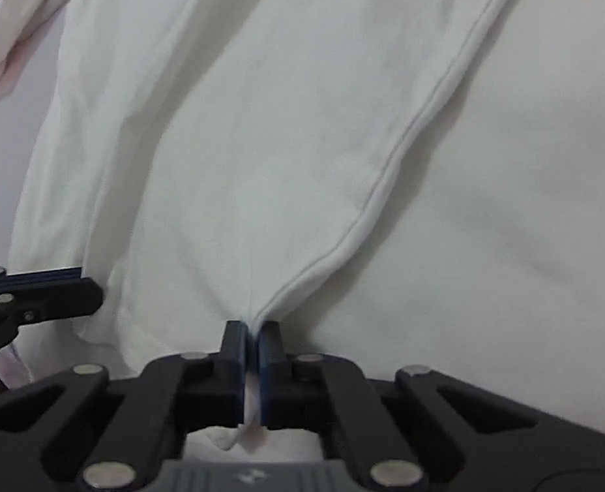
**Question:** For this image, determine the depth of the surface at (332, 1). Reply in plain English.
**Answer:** It's 156 mm away.

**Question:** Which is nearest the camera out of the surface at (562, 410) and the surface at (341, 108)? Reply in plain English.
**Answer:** The surface at (562, 410) is nearer.

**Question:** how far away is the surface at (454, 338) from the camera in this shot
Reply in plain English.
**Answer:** The surface at (454, 338) sits about 136 mm away.

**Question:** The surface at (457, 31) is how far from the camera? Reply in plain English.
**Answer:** It's about 137 mm away.

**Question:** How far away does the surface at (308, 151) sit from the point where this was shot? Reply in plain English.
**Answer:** 155 mm from the camera.

